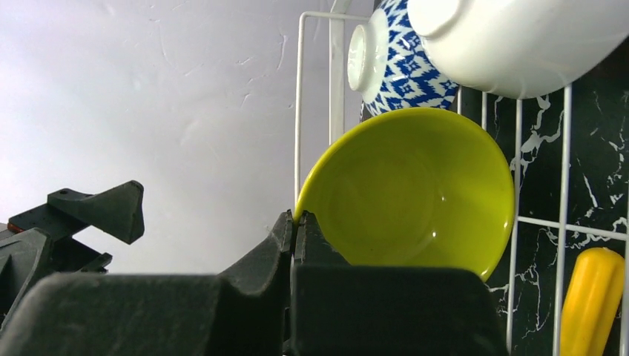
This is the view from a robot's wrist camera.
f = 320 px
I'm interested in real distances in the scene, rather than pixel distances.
How far are the point at [332, 83] and the point at [395, 177] from each other? Roughly is fine.
Answer:
16 centimetres
The point at [455, 210] — depth? Roughly is fine.
Answer:
18 centimetres
how far away is the point at [159, 196] from the camera in this shot
Roughly is fine.
Answer:
64 centimetres
what's the real distance the point at [250, 170] to the point at [495, 57]
Roughly is fine.
Answer:
56 centimetres
Please estimate how far the point at [159, 196] lies from the point at [222, 45]. Roughly is fine.
Answer:
32 centimetres
